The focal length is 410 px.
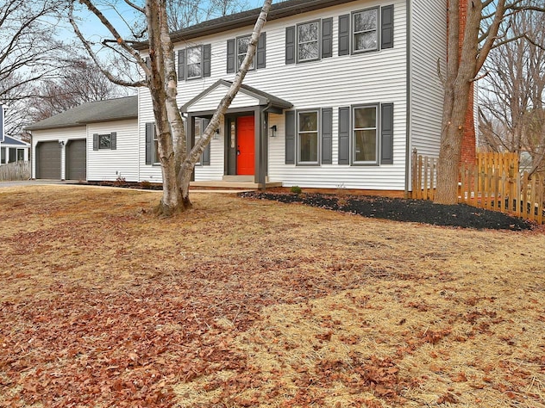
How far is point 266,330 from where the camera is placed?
3.37 meters

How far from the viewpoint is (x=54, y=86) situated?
1136 inches

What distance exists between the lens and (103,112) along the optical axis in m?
21.2

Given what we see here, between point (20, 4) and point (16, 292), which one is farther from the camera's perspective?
point (20, 4)

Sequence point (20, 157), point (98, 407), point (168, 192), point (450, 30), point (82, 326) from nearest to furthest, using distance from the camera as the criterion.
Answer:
point (98, 407), point (82, 326), point (168, 192), point (450, 30), point (20, 157)

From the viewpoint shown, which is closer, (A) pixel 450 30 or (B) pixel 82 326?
(B) pixel 82 326

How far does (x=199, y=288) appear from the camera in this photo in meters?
4.40

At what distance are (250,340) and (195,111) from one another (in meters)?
12.4

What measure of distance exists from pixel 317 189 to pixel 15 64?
889 centimetres

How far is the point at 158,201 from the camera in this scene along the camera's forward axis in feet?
35.2

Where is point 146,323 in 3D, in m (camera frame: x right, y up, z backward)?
(-1.03, -0.97, -3.54)

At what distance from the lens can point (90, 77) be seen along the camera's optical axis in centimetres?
3408

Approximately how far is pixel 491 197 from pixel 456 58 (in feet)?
12.5

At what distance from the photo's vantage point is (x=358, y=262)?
528 cm

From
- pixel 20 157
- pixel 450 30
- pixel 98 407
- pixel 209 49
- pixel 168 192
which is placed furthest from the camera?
pixel 20 157

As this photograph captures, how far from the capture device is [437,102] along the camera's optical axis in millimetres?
13292

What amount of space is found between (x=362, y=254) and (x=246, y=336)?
2.82 meters

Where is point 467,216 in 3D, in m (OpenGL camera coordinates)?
(4.17, -0.25, -8.64)

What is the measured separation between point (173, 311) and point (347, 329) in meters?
1.53

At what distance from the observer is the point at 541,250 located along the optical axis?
626cm

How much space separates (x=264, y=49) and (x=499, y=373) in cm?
1335

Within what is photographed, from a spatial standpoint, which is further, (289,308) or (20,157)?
(20,157)

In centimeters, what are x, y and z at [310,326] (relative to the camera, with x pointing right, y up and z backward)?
(32, -98, -343)
